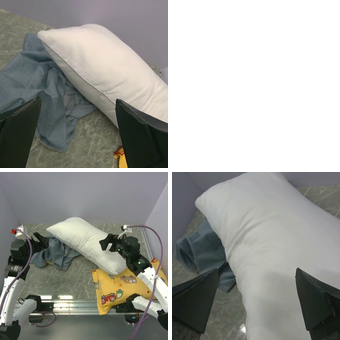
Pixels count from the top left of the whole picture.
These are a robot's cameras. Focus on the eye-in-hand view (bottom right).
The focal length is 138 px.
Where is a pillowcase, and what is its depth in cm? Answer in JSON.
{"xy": [199, 252], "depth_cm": 45.6}
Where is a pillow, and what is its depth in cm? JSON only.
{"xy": [279, 242], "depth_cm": 22.9}
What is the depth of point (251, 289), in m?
0.217
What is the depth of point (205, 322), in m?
0.117
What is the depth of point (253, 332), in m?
0.191
